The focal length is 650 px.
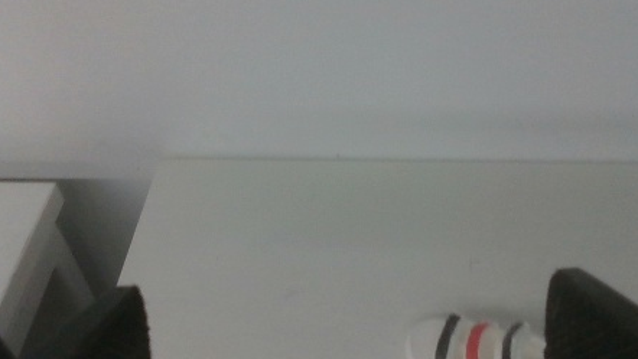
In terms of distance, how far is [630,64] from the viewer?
0.560 m

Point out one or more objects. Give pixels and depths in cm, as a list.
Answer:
- shoe (477, 352): 45.7 cm

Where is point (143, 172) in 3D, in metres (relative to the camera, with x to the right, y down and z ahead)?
(-0.181, -0.008, 0.681)

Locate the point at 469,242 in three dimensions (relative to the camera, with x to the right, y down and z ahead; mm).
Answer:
(130, 55, 562)

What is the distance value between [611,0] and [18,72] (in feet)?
1.695

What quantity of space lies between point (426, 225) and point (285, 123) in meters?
0.164

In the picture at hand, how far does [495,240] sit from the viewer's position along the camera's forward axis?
0.563m

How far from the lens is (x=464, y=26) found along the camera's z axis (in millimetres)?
537

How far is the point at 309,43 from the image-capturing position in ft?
1.824

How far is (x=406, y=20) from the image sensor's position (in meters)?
0.536

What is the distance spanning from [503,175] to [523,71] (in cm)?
10.5

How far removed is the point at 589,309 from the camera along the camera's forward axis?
0.101 m

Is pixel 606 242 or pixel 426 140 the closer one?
pixel 606 242

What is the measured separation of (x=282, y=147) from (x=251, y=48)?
11.6 cm

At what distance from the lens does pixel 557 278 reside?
114 mm

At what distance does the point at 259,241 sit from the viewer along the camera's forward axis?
1.901 feet

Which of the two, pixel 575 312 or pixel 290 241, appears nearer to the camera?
pixel 575 312

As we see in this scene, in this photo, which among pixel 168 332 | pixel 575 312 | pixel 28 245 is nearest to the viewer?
pixel 575 312
